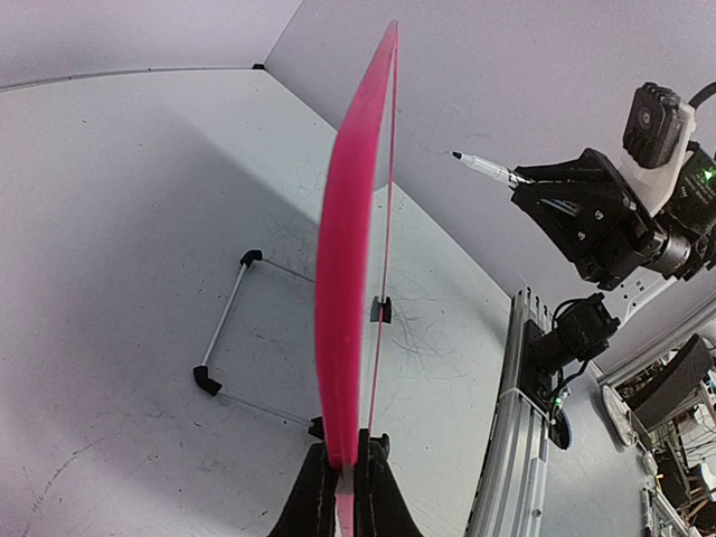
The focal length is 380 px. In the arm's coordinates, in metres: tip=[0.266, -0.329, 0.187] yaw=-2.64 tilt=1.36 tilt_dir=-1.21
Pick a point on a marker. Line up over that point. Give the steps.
Marker: pixel (483, 168)
Going straight down, the gripper lands at: (191, 525)
Offset right in the image ≈ 0.072 m
Offset up in the image ≈ 0.174 m
Image right, in the arm's axes = (cos(yaw), sin(yaw)) = (cos(-2.64), sin(-2.64)) = (-0.877, -0.481)
Image up, in the arm's axes = (-sin(yaw), cos(yaw)) = (0.481, -0.877)
Move = offset right × image right + offset up × image up = 0.072 × (-0.877, -0.481) + 0.174 × (0.481, -0.877) = (0.021, -0.187) m
Target = tip + move = (0.266, -0.329) + (0.021, -0.187) = (0.287, -0.516) m
Distance to move = √(0.021² + (-0.187)²) = 0.188 m
Already lined up (within 0.02 m)? 0.188 ≥ 0.02, so no
